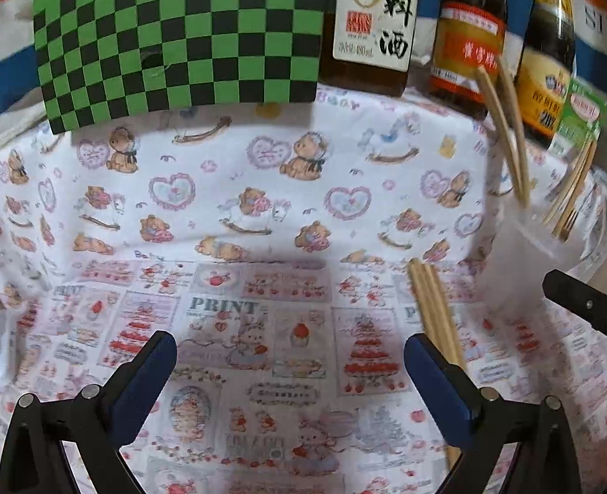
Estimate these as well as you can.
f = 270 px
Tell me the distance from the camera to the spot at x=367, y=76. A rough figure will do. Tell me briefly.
The spot at x=367, y=76 sits about 17 cm away.
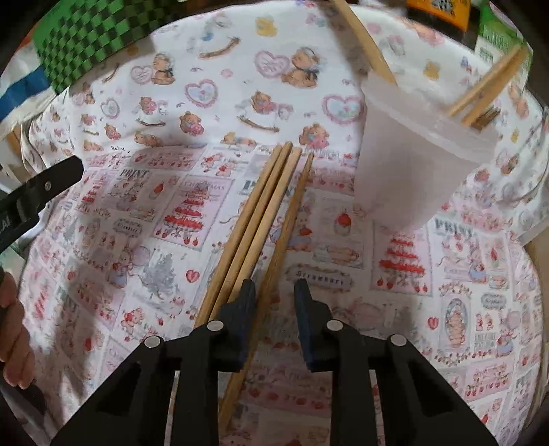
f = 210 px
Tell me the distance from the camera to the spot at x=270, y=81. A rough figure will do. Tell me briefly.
The spot at x=270, y=81 sits about 14 cm away.
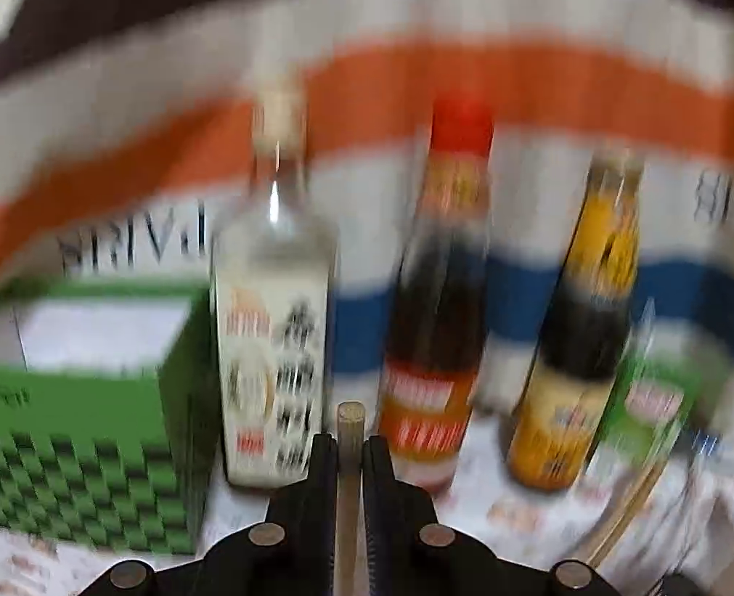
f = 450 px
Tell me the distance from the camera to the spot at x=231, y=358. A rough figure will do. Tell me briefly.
The spot at x=231, y=358 sits about 23 cm away.
